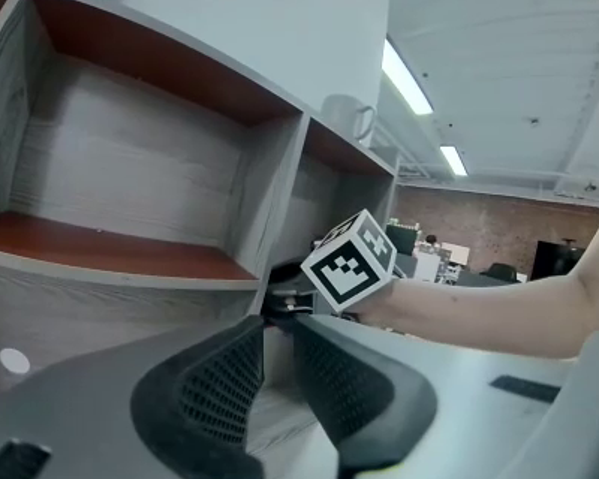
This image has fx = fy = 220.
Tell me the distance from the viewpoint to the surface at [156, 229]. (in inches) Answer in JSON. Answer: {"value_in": 11.0}
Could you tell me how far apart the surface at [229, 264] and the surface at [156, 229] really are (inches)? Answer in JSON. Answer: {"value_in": 4.6}
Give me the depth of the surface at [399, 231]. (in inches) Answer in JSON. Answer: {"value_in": 100.7}
